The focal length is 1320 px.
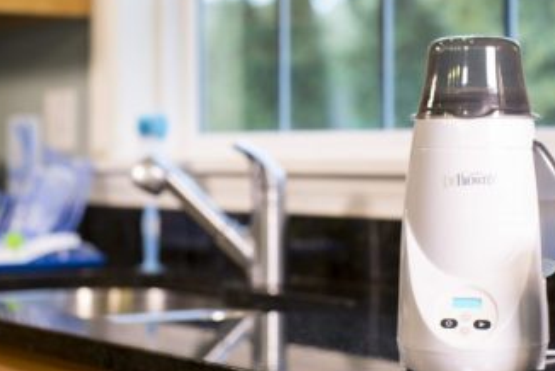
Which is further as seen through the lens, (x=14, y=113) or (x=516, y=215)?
(x=14, y=113)

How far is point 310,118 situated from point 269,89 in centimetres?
13

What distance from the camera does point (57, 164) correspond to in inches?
102

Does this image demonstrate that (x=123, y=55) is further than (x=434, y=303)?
Yes

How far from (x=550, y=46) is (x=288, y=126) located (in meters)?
0.51

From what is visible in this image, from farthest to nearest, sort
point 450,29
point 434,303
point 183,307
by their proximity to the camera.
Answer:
point 450,29 > point 183,307 > point 434,303

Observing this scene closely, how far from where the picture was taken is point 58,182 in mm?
2485

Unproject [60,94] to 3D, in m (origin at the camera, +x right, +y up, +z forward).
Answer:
(-0.45, 0.19, 2.75)

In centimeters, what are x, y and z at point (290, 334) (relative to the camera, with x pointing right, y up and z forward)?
(1, -17, 150)

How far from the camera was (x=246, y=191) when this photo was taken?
227cm

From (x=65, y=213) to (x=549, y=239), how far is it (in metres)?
1.45

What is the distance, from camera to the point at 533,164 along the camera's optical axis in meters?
1.19

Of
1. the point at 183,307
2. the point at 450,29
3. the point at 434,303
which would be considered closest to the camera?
the point at 434,303

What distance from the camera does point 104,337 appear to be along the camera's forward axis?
1.47 meters

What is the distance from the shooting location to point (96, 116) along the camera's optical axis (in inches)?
103

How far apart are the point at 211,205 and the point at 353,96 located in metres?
0.38

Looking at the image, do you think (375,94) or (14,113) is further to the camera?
(14,113)

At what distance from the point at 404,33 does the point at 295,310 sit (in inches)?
24.4

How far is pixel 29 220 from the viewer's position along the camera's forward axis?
2474mm

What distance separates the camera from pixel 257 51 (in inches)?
98.4

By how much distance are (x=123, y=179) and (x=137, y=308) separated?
55cm

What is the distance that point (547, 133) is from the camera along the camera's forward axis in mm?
1888

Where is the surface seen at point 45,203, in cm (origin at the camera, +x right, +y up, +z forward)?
(-44, -3, 249)
